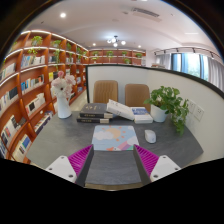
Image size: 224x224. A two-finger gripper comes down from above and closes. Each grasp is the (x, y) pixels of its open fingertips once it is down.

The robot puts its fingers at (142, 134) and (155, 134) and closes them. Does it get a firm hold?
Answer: Yes

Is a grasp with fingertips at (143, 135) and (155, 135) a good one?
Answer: Yes

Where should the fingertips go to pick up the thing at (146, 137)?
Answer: [[144, 139], [156, 140]]

